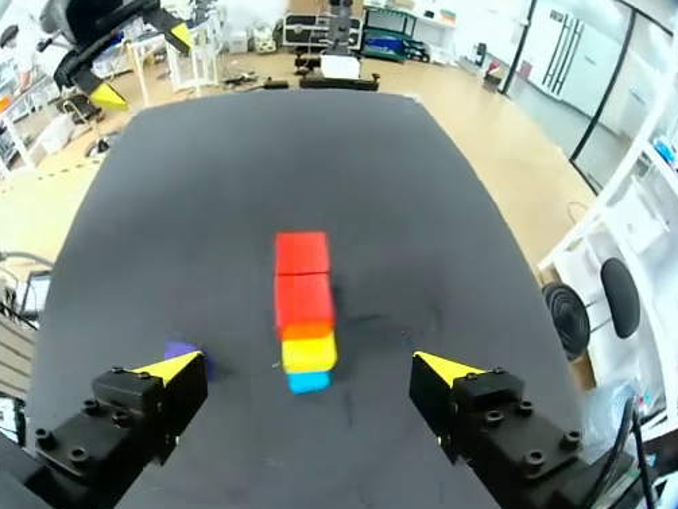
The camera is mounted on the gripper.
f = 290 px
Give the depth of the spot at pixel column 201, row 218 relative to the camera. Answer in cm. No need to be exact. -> 33 centimetres
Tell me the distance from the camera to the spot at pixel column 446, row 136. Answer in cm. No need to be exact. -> 52 centimetres
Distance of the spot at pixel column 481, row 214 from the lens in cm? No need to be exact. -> 40 centimetres
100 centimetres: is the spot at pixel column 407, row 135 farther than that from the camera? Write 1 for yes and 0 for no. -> 0
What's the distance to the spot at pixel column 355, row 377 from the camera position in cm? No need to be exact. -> 24 centimetres
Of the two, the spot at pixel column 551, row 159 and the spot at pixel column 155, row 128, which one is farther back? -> the spot at pixel column 551, row 159
